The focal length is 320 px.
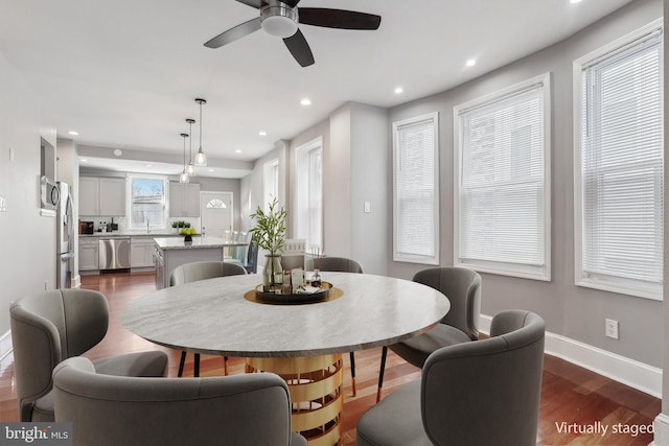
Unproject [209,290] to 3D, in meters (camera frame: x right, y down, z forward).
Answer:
(-0.67, 0.37, 1.71)

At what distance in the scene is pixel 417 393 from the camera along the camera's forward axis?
1.17 meters

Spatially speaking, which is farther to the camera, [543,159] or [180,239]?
[180,239]

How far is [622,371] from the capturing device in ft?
7.32

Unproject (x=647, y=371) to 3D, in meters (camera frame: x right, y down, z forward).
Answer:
(2.08, 0.98, 2.11)

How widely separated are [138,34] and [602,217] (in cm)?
386

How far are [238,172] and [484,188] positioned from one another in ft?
21.2

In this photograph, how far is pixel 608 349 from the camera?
2326 mm

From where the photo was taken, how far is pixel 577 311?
2527mm

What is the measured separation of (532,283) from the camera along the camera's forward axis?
2.83 m

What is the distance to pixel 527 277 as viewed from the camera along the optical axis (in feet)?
9.34

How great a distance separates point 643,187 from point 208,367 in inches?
135

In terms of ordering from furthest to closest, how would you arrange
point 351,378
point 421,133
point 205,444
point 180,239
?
1. point 180,239
2. point 421,133
3. point 351,378
4. point 205,444

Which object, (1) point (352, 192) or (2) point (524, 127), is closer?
(2) point (524, 127)

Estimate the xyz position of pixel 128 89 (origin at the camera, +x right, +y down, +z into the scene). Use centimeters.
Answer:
(-233, -151, 358)

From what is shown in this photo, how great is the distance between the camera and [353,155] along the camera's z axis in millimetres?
3908

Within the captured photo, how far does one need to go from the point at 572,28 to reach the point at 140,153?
7.15m

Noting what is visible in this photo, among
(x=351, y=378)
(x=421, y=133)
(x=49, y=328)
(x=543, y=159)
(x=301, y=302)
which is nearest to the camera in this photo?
(x=49, y=328)

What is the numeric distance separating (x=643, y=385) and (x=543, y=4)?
8.76 ft

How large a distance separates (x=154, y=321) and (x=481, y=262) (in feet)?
10.0

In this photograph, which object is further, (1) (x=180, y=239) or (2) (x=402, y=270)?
(1) (x=180, y=239)

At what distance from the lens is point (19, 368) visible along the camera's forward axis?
1.12 metres

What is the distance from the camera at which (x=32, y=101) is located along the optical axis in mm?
3576
